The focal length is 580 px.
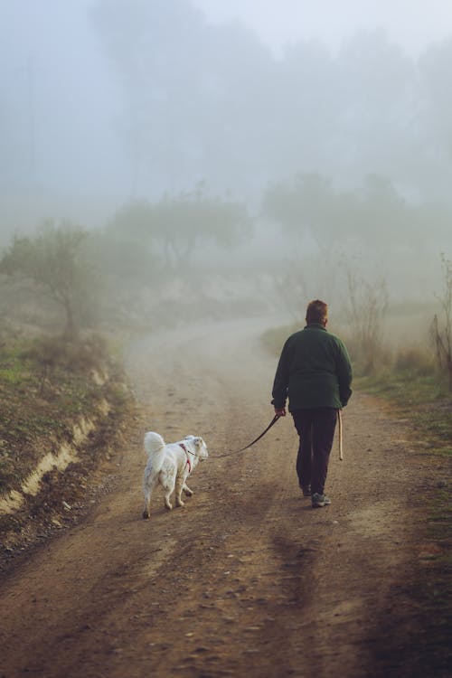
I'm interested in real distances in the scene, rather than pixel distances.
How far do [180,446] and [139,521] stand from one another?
105cm

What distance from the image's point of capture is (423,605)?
3.87 metres

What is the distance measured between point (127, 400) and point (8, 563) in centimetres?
880

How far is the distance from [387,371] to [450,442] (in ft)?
22.4

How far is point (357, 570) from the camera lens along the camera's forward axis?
457cm

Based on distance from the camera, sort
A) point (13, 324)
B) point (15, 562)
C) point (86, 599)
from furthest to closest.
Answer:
point (13, 324) → point (15, 562) → point (86, 599)

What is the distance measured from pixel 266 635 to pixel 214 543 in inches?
69.3

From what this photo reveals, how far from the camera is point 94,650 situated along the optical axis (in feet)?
12.7

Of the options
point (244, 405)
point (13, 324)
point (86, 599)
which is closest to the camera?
point (86, 599)

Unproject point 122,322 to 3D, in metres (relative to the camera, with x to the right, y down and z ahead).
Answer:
(-7.03, -1.14, 39.28)

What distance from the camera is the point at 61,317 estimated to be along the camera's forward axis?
32.4m

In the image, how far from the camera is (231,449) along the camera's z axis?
9.68m

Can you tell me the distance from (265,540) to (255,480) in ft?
7.43

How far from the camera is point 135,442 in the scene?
1067 centimetres

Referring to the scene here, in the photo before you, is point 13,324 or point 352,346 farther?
point 13,324

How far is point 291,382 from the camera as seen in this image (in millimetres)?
6711

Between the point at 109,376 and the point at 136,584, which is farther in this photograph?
the point at 109,376

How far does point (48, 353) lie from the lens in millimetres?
15727

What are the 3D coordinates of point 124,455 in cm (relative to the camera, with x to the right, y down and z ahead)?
(-173, 198, 983)

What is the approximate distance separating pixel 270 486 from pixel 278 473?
0.63 m

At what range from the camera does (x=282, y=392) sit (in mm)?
6852

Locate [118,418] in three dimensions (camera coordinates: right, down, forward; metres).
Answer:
(-2.30, 1.70, 12.39)

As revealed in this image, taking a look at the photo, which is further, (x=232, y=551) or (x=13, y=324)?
(x=13, y=324)
